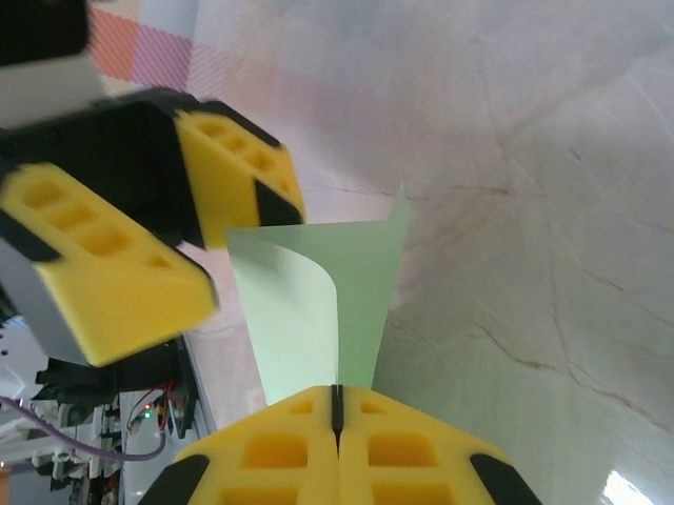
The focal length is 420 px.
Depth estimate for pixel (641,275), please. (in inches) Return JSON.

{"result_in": 3.9}

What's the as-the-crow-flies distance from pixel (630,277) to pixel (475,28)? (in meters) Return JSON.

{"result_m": 0.101}

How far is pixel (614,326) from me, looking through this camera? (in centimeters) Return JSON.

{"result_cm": 10.3}

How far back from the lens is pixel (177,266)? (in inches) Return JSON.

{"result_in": 4.2}

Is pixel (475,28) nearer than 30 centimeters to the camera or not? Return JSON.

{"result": true}

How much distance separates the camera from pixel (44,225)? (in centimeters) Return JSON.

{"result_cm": 10.3}

